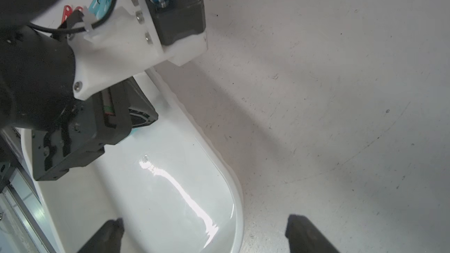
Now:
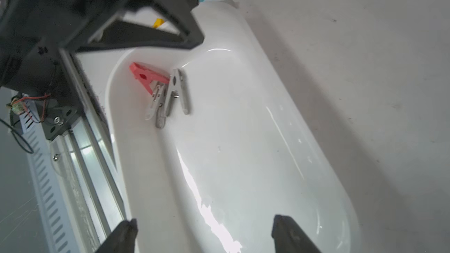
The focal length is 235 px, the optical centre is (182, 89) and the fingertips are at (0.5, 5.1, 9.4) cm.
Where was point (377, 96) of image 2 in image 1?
[258, 73]
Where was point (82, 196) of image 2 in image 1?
[34, 245]
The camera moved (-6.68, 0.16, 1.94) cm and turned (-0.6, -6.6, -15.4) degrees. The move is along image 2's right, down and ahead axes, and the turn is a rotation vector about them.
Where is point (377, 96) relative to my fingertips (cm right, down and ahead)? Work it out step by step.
Same point in image 1: (258, 73)
Lens distortion: small
Without the rotation = (258, 73) rotated by (0.6, 6.6, 15.4) degrees = (291, 95)
Disparity in x = 291 - 377 = -86 px
Pixels from centre = 291 - 182 = 109 px
Depth = (focal length × move right - pixels from centre × move ahead) / disparity = (235 × (-6.68) - 109 × 1.94) / (-86) = (-1569.8 - 211.46) / (-86) = -1781.26 / (-86) = 20.7 cm
Right of the camera = (x - centre x) × depth / focal length = (377 - 182) × 20.7 / 235 = 17.2 cm
Down from the camera = (y - centre y) × depth / focal length = (96 - 89) × 20.7 / 235 = 0.6 cm
Offset = (right, down, depth) - fingertips = (17.2, 0.6, 20.7) - (0.5, 5.1, 9.4) = (16.7, -4.5, 11.3) cm
Is that point where the fingertips would close? no
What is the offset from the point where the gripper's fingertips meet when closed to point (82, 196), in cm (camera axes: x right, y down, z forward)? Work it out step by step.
Same point in image 1: (34, 245)
Lens distortion: small
Without the rotation = (34, 245) rotated by (0.6, 6.6, 15.4) degrees = (38, 193)
Disparity in x = 38 - 82 = -44 px
Pixels from centre = 38 - 182 = -144 px
Depth = (focal length × move right - pixels from centre × move ahead) / disparity = (235 × (-6.68) - (-144) × 1.94) / (-44) = (-1569.8 - (-279.36)) / (-44) = -1290.44 / (-44) = 29.3 cm
Right of the camera ≈ -12.5 cm
Down from the camera ≈ 12.5 cm
Offset = (right, down, depth) - fingertips = (-12.5, 12.5, 29.3) - (0.5, 5.1, 9.4) = (-13.0, 7.4, 19.9) cm
Is that point where the fingertips would close? no
